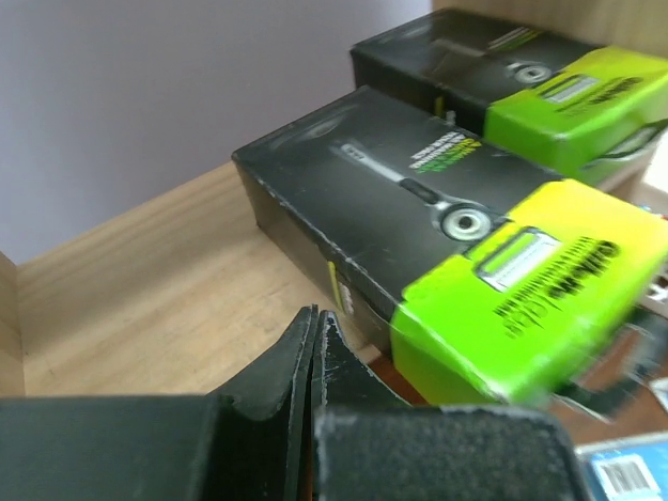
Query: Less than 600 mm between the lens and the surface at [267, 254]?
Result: Yep.
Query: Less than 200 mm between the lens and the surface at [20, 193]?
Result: Nope.
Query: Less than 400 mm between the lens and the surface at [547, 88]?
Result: Yep.
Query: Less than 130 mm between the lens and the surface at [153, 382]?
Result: Nope.
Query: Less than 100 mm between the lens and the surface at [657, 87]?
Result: Nope.
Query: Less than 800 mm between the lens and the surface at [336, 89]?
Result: Yep.
